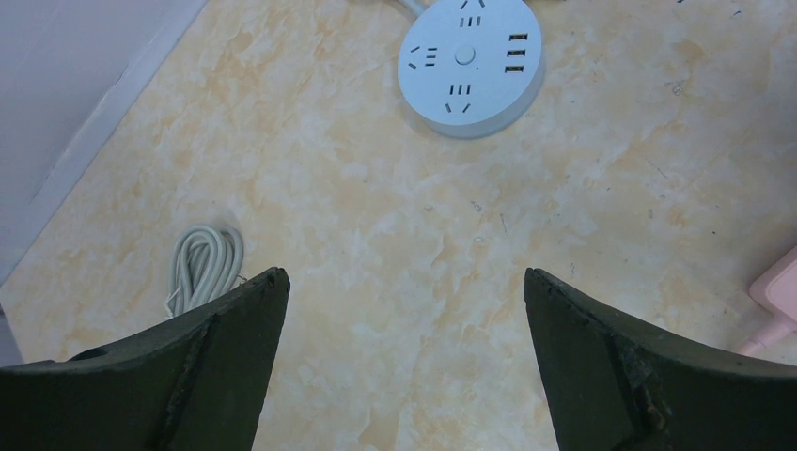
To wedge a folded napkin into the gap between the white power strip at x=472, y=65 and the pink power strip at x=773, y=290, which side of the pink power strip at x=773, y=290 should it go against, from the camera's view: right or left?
Left.
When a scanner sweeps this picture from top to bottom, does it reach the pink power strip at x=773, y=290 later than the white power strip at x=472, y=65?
Yes.
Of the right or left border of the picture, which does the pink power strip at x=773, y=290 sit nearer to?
Right.
